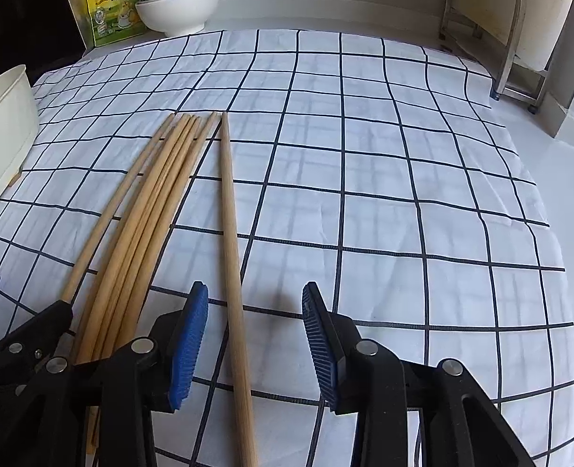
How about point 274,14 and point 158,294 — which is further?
point 274,14

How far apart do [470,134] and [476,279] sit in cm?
14.1

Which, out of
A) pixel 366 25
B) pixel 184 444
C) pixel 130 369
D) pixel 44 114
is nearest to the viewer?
pixel 130 369

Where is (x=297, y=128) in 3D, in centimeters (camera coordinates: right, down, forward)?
(0.9, -7.8, 20.7)

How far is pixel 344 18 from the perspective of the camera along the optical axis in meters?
0.39

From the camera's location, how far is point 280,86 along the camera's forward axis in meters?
0.24

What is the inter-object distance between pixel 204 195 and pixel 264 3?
427 mm

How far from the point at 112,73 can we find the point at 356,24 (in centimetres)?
38.1

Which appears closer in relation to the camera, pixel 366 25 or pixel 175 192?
pixel 175 192

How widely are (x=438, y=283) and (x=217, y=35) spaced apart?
0.34 m

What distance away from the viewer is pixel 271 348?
122mm

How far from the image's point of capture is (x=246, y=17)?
405 millimetres

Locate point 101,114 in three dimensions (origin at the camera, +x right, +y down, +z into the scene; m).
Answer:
(-0.187, -0.123, 0.235)

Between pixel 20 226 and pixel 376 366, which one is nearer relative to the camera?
pixel 376 366

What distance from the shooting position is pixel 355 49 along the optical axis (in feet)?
0.86

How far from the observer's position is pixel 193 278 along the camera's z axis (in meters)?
0.14

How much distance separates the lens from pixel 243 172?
0.18 metres

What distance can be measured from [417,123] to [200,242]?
0.634 ft

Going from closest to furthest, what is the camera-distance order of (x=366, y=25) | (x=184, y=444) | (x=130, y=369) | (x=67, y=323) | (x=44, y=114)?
(x=130, y=369), (x=184, y=444), (x=67, y=323), (x=44, y=114), (x=366, y=25)

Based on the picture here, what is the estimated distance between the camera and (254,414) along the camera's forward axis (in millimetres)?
105

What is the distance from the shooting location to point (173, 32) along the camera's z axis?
0.35m

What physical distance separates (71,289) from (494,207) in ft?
0.90

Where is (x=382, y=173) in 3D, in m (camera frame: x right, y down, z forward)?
(0.063, -0.038, 0.181)
